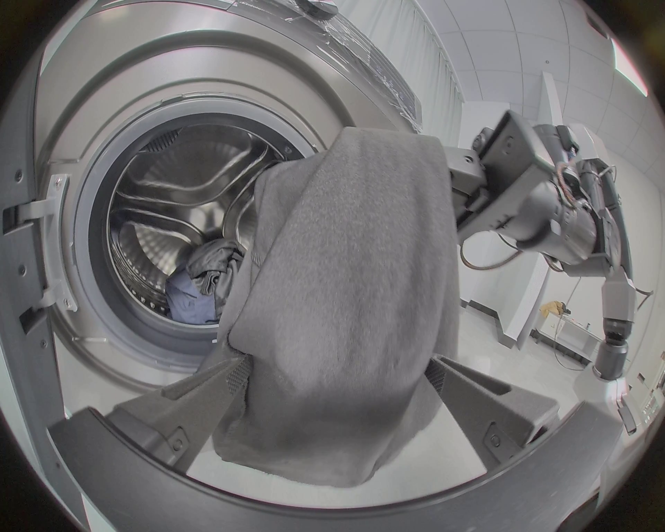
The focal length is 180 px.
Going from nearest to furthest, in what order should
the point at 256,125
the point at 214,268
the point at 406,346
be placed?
the point at 406,346 < the point at 256,125 < the point at 214,268

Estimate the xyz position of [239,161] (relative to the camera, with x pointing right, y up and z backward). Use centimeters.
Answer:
(-22.4, 25.3, -37.0)

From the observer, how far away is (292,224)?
0.08m

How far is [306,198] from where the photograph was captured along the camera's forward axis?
3.28 inches

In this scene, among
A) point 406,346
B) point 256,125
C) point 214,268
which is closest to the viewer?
point 406,346

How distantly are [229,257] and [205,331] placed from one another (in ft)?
0.50

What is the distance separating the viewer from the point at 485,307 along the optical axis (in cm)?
186.9

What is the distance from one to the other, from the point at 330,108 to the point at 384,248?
0.21 metres

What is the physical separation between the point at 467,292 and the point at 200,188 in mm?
2575

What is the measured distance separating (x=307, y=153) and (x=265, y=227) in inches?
5.41

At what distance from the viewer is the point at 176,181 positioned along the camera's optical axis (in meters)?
0.29

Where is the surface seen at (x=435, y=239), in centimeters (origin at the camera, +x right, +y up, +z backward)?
(4.8, 1.2, -7.4)

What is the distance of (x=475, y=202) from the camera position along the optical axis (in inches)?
3.77

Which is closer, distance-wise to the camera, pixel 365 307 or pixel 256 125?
pixel 365 307

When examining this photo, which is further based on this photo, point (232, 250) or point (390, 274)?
point (232, 250)

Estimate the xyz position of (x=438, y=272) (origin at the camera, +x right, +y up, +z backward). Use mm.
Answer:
(48, -3, -73)

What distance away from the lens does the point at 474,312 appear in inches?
70.88

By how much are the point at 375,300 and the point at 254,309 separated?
56mm

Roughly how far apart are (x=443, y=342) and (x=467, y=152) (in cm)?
12.0

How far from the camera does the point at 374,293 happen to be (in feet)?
0.25

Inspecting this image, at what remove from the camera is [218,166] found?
0.34m

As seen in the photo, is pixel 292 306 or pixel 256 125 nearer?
pixel 292 306

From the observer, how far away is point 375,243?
0.08m
